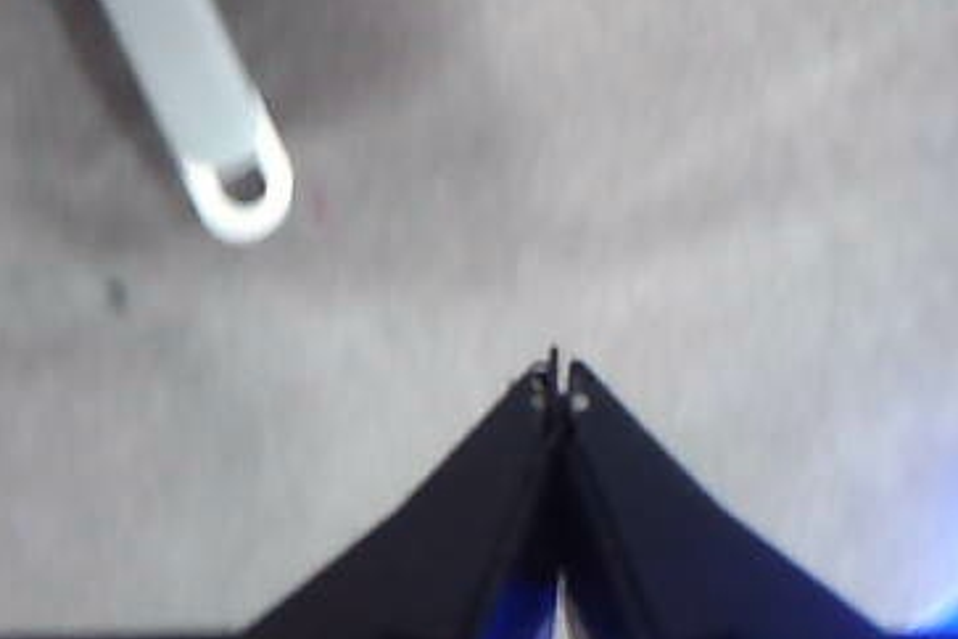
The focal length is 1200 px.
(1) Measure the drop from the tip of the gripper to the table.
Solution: around 0.121 m
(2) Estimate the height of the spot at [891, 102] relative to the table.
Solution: around 0.000 m
